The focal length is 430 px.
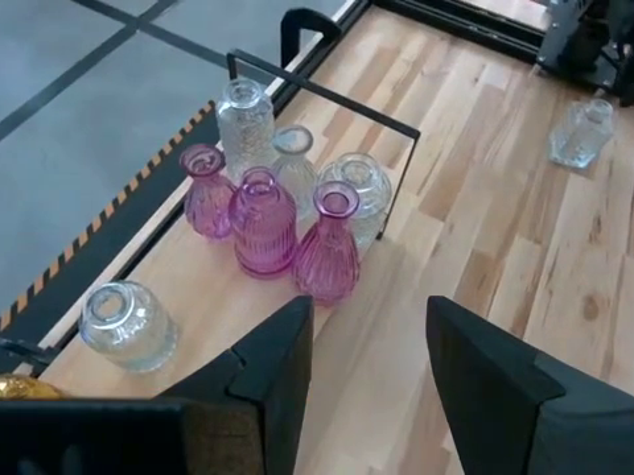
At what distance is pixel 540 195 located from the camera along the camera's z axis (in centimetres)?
56.9

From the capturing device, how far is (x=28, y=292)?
1353 mm

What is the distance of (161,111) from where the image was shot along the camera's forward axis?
1779 millimetres

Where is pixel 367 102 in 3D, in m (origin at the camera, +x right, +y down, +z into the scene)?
(0.077, -0.204, 0.644)

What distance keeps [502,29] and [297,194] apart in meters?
0.565

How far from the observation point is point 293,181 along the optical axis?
1.365 ft

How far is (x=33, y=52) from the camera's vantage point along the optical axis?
1.922m

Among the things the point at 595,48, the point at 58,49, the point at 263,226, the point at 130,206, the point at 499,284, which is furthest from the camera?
the point at 58,49

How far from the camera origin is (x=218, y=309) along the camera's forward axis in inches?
16.78

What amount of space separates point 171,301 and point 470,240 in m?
0.357

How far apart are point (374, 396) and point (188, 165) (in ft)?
0.941

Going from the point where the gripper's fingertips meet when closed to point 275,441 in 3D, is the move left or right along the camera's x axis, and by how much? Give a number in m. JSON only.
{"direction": "left", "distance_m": 0.021}

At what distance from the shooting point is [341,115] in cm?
62.9

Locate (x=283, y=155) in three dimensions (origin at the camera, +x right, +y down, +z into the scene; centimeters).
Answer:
(-3.0, -7.5, 39.1)

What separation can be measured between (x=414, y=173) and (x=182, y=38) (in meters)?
1.823

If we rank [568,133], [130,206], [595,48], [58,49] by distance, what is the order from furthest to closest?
[58,49] → [130,206] → [595,48] → [568,133]

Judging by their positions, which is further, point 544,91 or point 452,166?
point 544,91

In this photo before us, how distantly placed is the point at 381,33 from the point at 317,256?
51.4cm

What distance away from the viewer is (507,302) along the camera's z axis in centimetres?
48.9

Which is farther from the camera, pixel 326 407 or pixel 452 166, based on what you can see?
pixel 452 166

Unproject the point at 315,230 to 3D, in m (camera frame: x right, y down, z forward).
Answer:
(-0.001, -0.006, 0.373)

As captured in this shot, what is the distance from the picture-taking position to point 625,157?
61.3 cm

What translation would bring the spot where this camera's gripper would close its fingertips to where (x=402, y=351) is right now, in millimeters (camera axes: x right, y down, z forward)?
(77, 103, 348)

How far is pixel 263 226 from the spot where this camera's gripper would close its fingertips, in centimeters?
27.9

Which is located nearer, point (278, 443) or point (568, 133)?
point (278, 443)

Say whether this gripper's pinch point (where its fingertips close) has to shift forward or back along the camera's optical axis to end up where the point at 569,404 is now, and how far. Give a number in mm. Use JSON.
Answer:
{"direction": "back", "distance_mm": 54}

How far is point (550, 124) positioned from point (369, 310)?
42.5 cm
